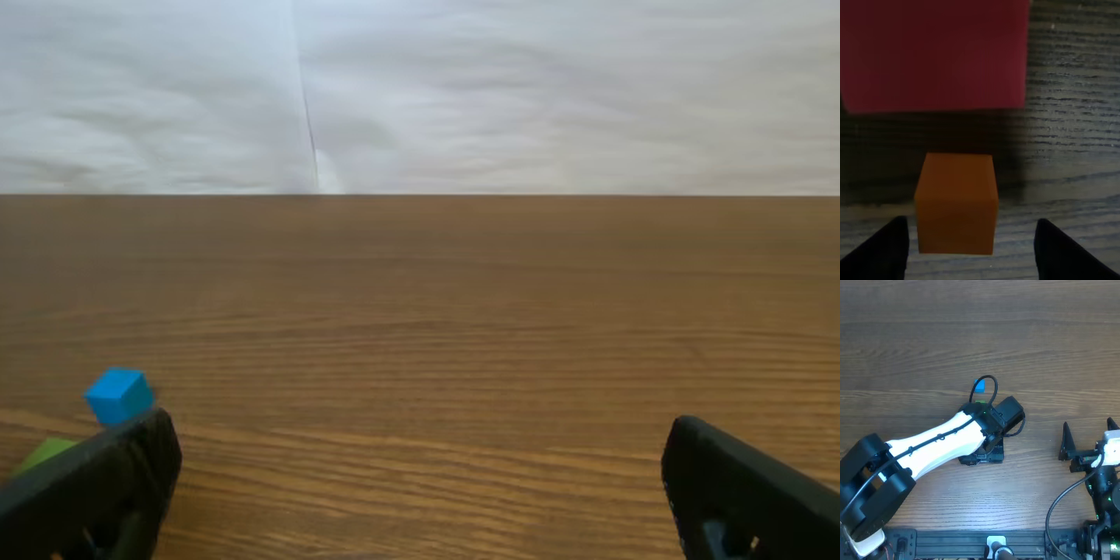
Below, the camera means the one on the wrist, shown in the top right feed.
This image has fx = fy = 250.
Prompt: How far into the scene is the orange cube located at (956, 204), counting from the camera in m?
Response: 0.075 metres.

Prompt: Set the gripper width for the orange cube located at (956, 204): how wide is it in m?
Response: 0.025 metres.

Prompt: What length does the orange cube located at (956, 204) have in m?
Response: 0.035 metres.

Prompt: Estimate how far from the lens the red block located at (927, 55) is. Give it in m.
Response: 0.051 metres.

